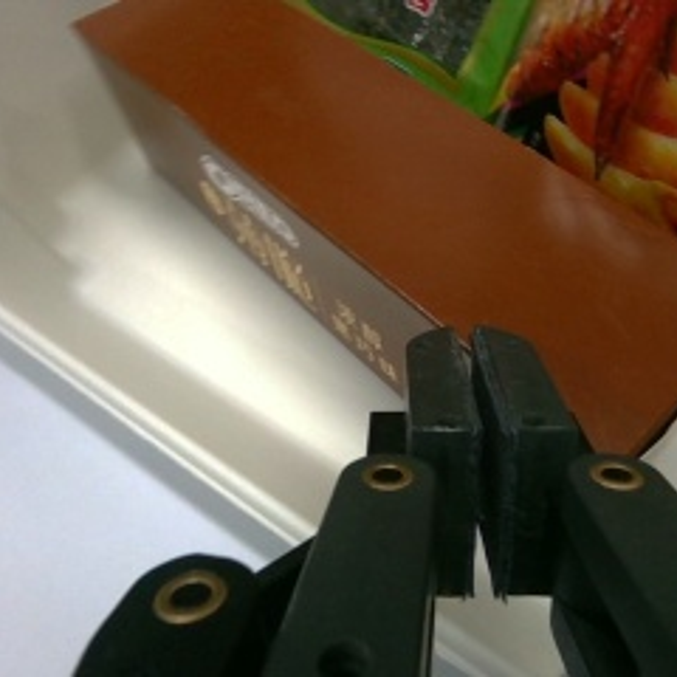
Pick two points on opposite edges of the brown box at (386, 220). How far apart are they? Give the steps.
True size ≈ 6.4 cm
Edge pixels: (324, 322), (456, 109)
Size in the image = √((456 − 324)² + (322 − 109)²) = 251 px
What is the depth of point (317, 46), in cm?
16.3
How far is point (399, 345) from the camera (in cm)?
14.3
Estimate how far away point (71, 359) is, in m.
0.149
